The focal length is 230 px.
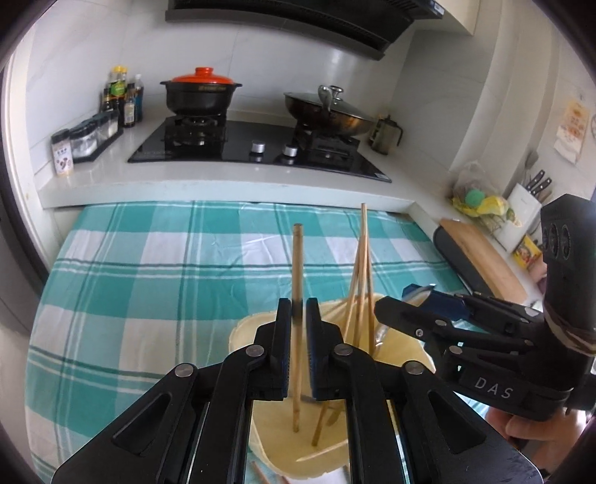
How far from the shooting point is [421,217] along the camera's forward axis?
0.592 meters

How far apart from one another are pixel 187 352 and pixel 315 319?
0.217 m

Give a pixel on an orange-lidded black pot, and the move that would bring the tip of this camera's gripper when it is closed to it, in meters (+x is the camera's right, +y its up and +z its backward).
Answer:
[201,93], offset (-0.248, 0.437, -0.338)

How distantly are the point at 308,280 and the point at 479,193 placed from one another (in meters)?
0.710

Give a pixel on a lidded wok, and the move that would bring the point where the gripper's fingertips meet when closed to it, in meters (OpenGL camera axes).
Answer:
[328,111], offset (0.088, 0.404, -0.419)

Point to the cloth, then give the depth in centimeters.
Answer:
(149, 279), 29.0 centimeters

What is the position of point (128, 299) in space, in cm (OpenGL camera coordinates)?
(-23.5, -7.5, -25.5)

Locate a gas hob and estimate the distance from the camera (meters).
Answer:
(261, 145), 0.534 meters

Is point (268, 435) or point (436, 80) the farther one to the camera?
point (436, 80)

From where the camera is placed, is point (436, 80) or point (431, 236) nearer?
point (431, 236)

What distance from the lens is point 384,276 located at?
423 mm

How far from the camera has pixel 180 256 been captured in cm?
33.7

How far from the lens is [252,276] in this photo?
349 mm

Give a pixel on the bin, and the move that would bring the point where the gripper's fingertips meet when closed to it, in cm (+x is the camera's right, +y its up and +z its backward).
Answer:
[246, 324], offset (-3.6, -2.3, -3.0)

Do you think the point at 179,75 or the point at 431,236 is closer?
the point at 431,236

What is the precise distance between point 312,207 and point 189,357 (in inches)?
16.02

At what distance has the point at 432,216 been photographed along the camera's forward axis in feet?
1.878

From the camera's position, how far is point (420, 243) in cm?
55.4

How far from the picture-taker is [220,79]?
48.7 cm

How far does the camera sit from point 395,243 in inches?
20.42

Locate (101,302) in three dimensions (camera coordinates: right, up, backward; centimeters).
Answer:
(-27.8, -8.0, -23.4)

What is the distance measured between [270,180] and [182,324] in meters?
0.340

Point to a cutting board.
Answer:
(481,253)
